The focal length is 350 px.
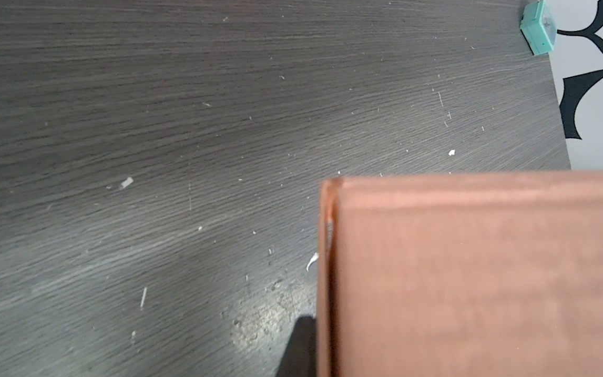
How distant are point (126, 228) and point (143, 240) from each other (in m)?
0.01

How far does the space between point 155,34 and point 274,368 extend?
20.9 centimetres

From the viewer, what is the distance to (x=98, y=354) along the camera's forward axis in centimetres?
19.2

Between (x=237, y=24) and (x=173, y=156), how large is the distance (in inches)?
3.73

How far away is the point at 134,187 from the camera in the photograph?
19.9 centimetres

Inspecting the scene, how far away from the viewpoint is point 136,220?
20.0cm

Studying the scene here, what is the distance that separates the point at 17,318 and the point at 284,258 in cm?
13.9

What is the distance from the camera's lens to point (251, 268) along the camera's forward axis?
0.24m

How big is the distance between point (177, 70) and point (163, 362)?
0.15 meters

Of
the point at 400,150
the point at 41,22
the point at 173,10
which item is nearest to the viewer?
the point at 41,22

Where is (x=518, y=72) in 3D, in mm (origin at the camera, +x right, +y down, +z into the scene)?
(329, -165, 496)

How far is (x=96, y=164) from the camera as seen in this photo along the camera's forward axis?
0.19m

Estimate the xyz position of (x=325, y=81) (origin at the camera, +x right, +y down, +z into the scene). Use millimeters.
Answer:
(20, -82, 277)

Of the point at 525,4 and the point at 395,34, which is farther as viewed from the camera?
the point at 525,4

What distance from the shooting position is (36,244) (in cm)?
17.6

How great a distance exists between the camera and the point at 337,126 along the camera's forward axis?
0.931ft

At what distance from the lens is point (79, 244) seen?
0.19m

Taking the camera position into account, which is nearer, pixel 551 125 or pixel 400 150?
pixel 400 150

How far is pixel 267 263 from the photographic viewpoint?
0.25 m

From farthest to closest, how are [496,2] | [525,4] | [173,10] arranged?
1. [525,4]
2. [496,2]
3. [173,10]

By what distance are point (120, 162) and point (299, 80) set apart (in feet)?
0.44

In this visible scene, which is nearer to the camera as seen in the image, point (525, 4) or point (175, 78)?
point (175, 78)

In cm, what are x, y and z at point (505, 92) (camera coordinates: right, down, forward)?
(28.9, -12.7, 46.8)
